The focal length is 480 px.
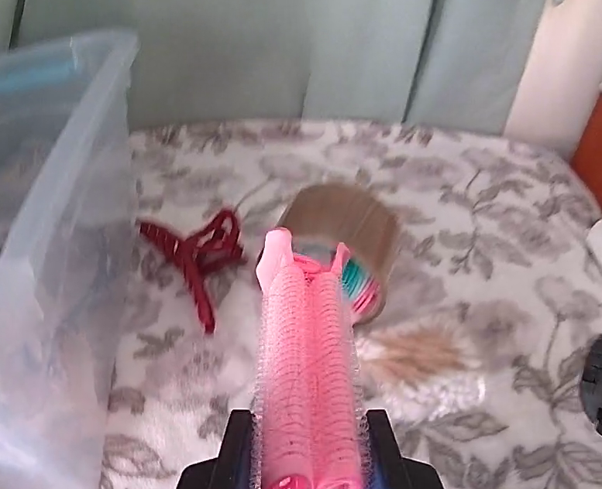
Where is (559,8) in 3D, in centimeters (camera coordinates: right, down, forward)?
(27.9, -26.8, 41.9)

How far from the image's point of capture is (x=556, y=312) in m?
0.337

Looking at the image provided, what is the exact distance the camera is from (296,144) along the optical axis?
0.488 meters

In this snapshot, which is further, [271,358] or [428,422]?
[428,422]

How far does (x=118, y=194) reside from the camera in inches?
12.89

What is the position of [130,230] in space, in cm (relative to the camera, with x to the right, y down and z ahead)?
(-13.9, -1.4, 37.1)

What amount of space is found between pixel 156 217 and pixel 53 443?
9.72 inches

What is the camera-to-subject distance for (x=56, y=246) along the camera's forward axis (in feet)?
0.604

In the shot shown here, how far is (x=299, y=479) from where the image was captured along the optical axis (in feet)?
0.303

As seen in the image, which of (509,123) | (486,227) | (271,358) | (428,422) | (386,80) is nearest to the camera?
(271,358)

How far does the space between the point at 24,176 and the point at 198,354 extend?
0.256m

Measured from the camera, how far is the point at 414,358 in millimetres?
276

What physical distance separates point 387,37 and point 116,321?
0.344 m

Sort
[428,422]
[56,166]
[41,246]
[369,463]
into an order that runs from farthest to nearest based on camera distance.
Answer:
[428,422] → [56,166] → [41,246] → [369,463]

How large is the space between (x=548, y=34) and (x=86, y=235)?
496 millimetres

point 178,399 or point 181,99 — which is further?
point 181,99

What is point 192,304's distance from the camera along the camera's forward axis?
1.102ft

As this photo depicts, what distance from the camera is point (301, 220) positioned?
288mm

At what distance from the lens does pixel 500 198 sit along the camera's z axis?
1.443 feet

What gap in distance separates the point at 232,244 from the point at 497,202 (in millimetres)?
259

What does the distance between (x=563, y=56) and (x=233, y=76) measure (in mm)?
369

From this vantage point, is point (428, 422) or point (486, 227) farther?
point (486, 227)

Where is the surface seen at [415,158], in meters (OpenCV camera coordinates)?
(0.119, -0.092, 0.482)
